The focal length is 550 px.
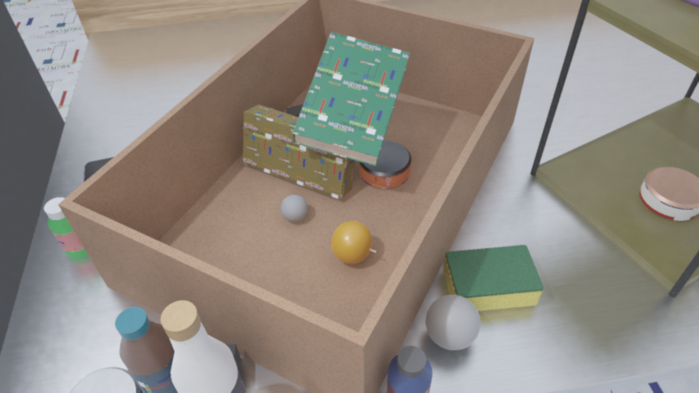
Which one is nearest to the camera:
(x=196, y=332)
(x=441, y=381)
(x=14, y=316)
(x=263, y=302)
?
(x=196, y=332)

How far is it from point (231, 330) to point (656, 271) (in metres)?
0.57

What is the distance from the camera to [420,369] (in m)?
0.57

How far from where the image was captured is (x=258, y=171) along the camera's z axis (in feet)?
3.01

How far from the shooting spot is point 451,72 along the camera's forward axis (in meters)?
0.97

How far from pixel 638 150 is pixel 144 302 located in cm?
80.1

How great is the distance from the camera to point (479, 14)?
126.3 centimetres

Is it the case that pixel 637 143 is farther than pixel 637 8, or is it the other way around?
pixel 637 143

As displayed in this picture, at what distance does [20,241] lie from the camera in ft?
3.63

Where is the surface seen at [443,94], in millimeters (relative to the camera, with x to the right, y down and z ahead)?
(173, -187, 1013)

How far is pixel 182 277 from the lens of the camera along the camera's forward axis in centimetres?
60.9

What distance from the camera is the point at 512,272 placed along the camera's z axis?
719 millimetres

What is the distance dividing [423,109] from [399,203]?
0.801 feet

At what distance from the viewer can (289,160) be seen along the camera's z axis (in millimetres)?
864

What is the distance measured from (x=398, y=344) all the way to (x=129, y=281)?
1.152 ft

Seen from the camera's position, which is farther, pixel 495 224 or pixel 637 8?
pixel 495 224

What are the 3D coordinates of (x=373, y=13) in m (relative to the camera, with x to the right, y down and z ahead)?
(0.042, -0.322, 0.969)
